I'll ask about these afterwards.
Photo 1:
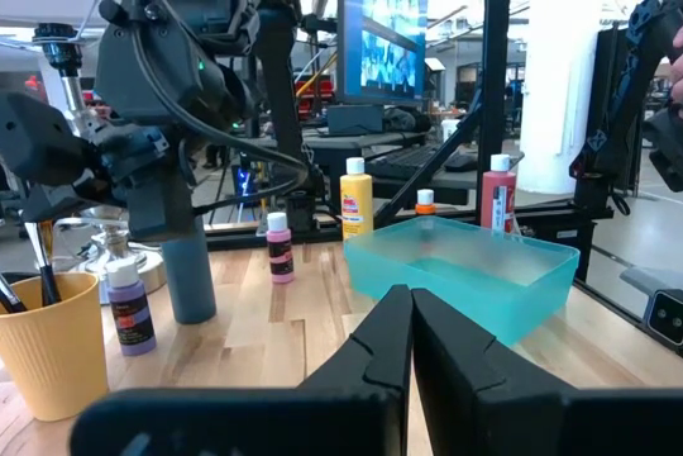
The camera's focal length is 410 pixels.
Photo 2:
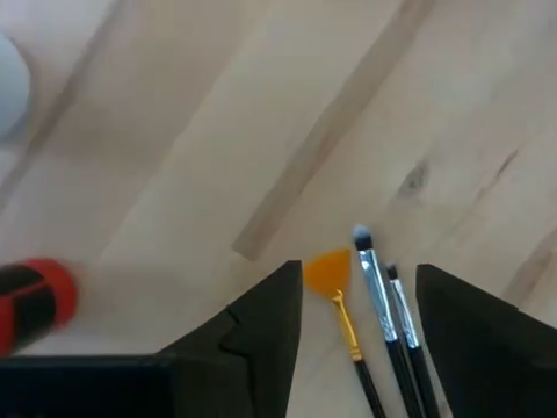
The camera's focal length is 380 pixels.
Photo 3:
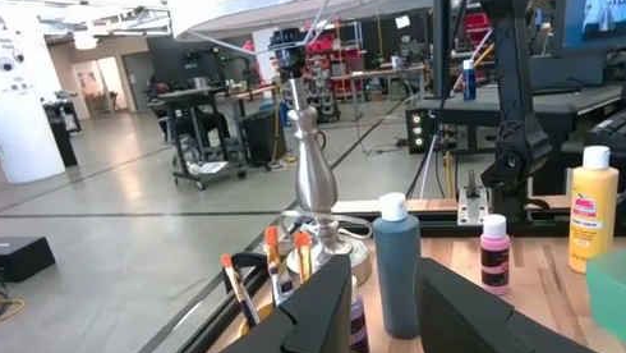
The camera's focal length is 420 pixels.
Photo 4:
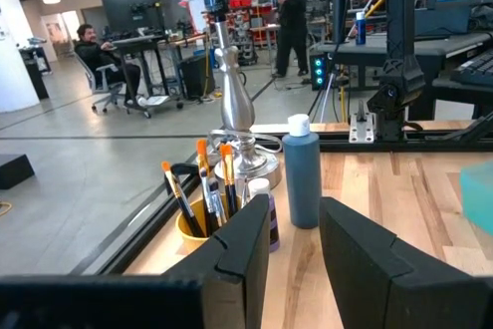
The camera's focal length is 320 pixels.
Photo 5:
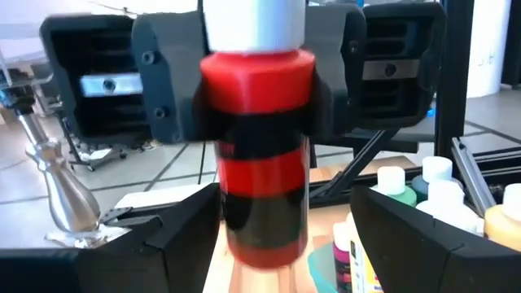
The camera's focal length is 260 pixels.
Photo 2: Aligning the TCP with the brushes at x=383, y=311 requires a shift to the right.
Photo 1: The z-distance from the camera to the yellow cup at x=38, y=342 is 32.2 centimeters.
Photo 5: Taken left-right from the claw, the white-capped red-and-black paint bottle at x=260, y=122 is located 1.1 centimeters to the left.
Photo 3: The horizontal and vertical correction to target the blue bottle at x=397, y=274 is 4.5 centimeters to the right and 16.8 centimeters down.
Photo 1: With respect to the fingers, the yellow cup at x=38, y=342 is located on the left.
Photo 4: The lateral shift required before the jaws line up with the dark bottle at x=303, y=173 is 4.0 centimeters to the right.
